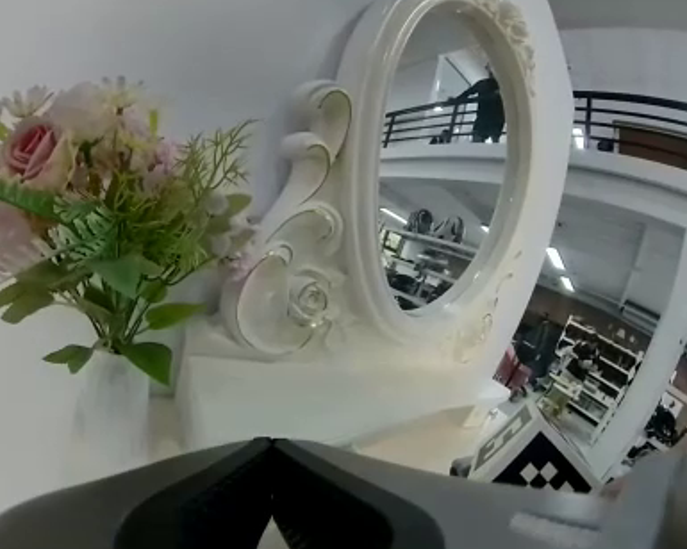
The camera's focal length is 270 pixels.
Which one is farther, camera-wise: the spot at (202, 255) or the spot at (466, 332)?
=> The spot at (466, 332).
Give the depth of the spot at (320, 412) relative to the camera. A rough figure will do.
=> 26 cm.
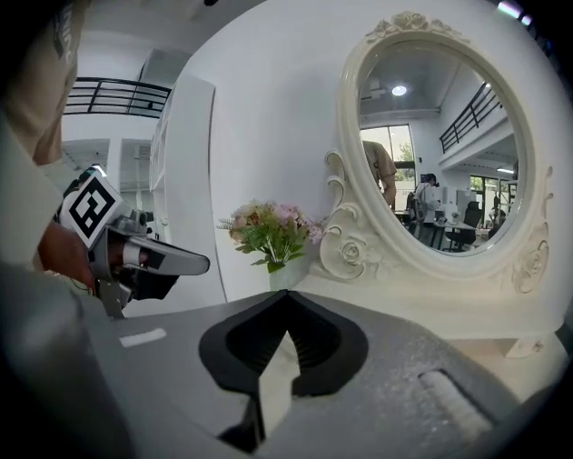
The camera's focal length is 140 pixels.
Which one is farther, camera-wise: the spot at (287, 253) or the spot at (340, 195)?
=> The spot at (287, 253).
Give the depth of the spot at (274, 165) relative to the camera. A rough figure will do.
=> 43 cm.
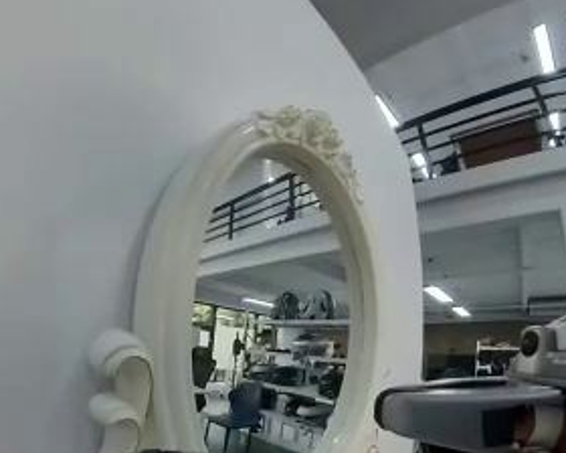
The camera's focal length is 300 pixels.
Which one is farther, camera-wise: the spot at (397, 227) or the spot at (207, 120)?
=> The spot at (397, 227).
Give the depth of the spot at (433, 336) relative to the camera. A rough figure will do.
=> 615 cm.
